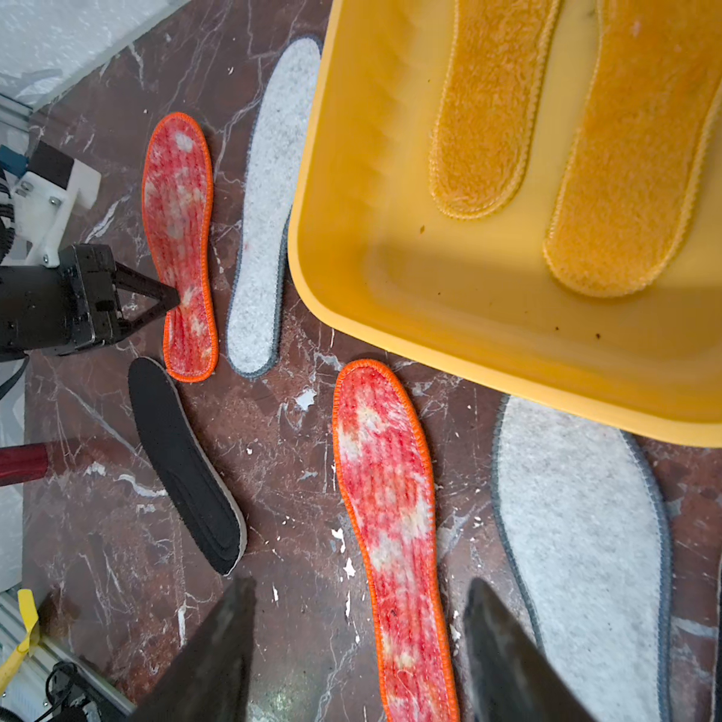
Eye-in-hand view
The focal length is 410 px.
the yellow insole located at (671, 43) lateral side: Right.
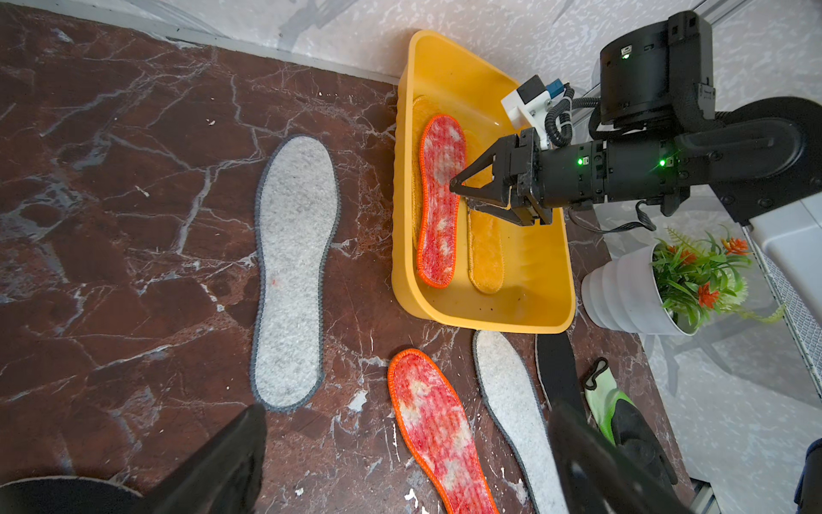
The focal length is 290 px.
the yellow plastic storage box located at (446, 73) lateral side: Right.
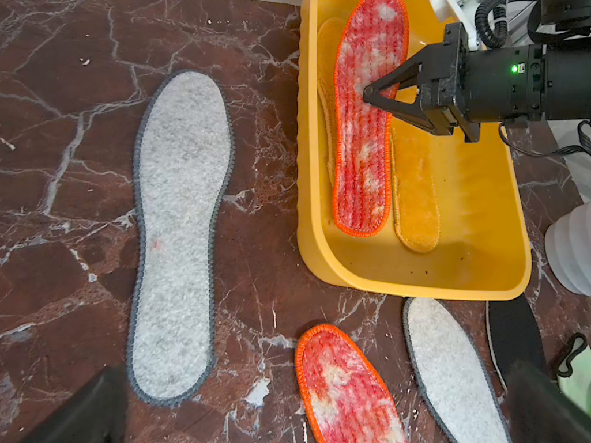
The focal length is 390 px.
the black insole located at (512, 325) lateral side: Right.
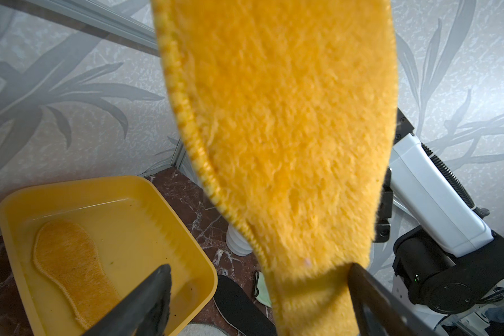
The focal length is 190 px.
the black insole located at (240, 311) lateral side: Left.
